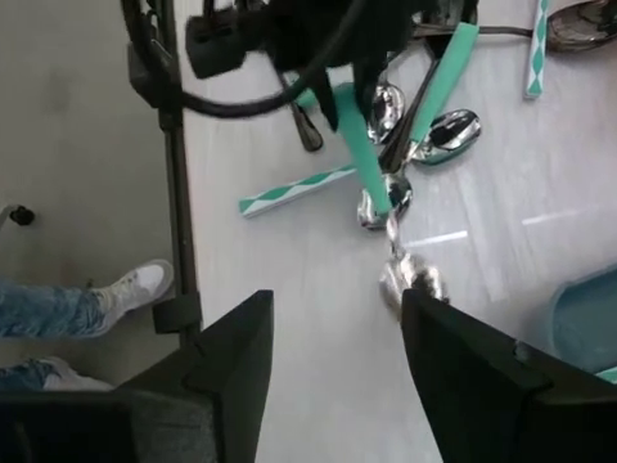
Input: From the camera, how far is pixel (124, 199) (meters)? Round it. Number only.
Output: 1.33
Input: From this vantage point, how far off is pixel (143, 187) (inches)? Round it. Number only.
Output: 52
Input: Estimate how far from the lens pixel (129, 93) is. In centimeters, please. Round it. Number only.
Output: 143
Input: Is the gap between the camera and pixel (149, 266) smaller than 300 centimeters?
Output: yes
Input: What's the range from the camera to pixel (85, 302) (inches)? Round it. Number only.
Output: 43
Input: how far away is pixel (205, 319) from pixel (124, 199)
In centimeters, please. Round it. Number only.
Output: 113
